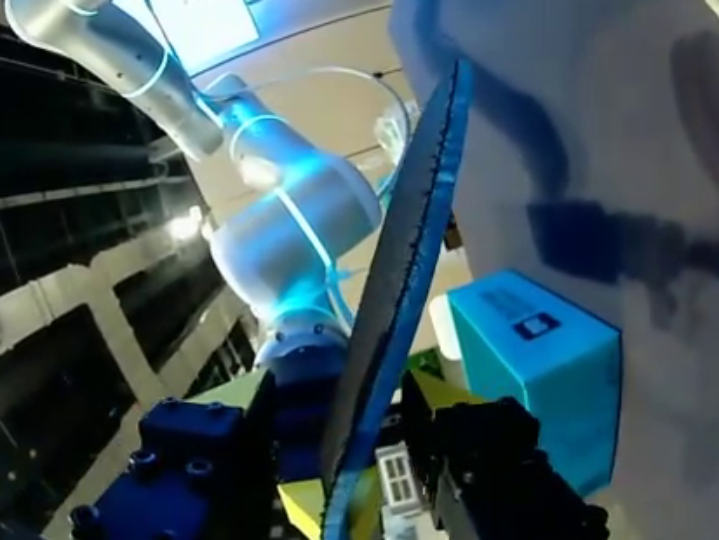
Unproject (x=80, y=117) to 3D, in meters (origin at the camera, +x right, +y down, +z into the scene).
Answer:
(-3.921, -2.045, 3.749)

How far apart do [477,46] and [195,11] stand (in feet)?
5.410

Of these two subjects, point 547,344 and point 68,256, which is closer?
point 547,344

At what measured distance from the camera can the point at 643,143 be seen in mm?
231

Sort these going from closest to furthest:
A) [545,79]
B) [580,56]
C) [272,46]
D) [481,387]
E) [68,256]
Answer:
1. [580,56]
2. [545,79]
3. [481,387]
4. [272,46]
5. [68,256]

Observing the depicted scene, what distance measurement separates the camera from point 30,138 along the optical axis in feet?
9.533

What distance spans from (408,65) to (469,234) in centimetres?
45.7

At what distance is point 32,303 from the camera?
110.49 inches

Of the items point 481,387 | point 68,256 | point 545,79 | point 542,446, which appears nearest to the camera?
point 545,79

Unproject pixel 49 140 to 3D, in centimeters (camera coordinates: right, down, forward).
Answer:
(-392.5, -153.1, 321.1)

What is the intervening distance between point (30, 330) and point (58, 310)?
0.490 metres

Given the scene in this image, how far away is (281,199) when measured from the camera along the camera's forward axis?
1.233ft

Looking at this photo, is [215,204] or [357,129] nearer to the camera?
[357,129]

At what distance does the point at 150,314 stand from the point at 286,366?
539.0cm

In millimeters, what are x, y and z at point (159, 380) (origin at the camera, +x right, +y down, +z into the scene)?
(-2771, 1628, 4479)

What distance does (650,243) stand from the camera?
0.871ft

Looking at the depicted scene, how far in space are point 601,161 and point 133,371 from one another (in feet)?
16.948

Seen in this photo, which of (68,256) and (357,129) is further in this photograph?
(68,256)

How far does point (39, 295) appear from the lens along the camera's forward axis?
2.918 meters

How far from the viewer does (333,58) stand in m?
1.830

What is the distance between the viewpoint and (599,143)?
0.964ft

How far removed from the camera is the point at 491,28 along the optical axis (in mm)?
387

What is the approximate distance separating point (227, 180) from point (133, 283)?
3450 mm
